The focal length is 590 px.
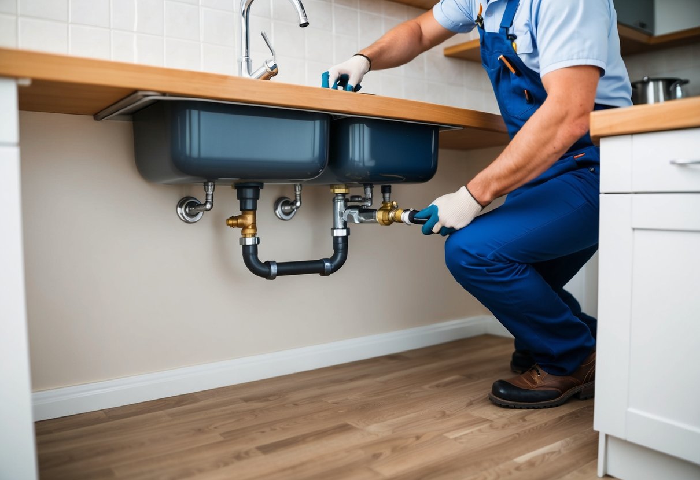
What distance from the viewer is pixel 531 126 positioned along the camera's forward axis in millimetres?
1286

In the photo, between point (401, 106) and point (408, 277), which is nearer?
point (401, 106)

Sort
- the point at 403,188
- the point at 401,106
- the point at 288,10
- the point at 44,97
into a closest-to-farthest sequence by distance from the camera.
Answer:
1. the point at 44,97
2. the point at 401,106
3. the point at 288,10
4. the point at 403,188

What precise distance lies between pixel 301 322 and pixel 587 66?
1124 millimetres

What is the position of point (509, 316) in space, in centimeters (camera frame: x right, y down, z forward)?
(40, 19, 150)

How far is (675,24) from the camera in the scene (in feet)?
7.69

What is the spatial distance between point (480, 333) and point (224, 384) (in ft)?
3.69

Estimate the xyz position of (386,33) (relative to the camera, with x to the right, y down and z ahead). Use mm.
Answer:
(115, -646, 1860)

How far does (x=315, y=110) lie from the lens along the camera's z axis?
52.9 inches

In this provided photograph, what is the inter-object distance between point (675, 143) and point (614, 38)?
595 millimetres

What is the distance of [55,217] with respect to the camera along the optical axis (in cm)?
147

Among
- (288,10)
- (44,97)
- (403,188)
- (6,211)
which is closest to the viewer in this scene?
(6,211)

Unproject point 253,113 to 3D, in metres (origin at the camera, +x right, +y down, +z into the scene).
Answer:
(-0.21, -0.28, 1.31)

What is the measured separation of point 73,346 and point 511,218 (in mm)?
1144

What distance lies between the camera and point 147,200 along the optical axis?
1.60 meters

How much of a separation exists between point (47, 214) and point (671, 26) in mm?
2337

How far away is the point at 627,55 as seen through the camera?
252 centimetres

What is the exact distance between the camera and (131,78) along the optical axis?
42.3 inches

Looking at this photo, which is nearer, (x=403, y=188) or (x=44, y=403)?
(x=44, y=403)

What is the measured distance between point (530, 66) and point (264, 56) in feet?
2.57

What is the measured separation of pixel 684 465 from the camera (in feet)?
3.38

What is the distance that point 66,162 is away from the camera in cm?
148
